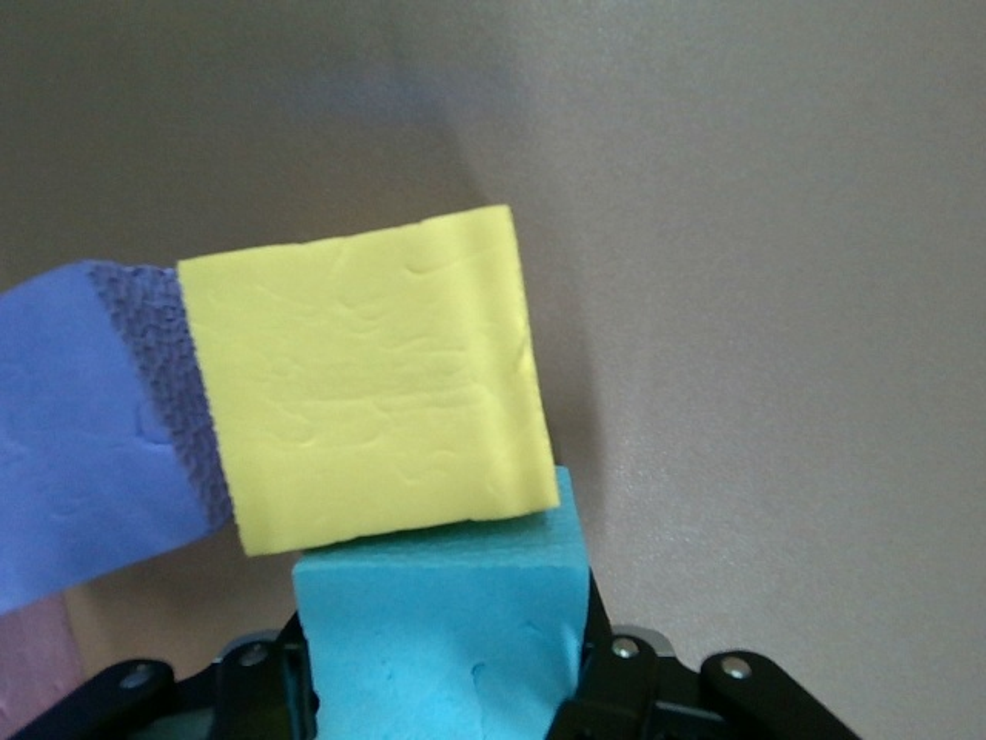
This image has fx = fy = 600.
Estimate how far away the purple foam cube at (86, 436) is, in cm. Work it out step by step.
Real size ≈ 5.9 cm
Edge pixels: (48, 271), (118, 568)
Apparent size = √((118 − 48)² + (568 − 271)²) = 305 px
Distance from the camera = focal length × real size ÷ apparent size = 600 × 5.9 ÷ 305 = 11.6 cm
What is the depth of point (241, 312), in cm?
11.0
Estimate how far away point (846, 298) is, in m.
0.167
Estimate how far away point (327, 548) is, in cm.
11.9
